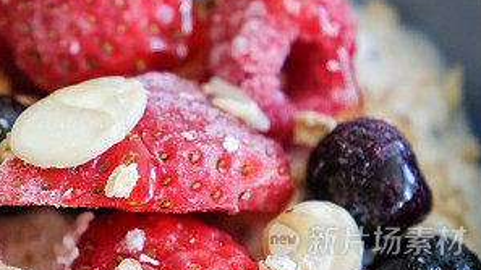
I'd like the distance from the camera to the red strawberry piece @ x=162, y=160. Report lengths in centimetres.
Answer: 19.4
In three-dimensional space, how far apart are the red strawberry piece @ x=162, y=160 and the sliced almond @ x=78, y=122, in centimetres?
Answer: 1.1
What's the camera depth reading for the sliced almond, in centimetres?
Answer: 19.6
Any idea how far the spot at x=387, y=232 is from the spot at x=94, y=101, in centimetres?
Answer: 4.0
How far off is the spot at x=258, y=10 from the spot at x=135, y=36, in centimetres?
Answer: 1.7
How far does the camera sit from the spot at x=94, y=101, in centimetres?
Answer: 19.7
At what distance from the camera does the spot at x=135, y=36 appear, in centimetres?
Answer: 21.2
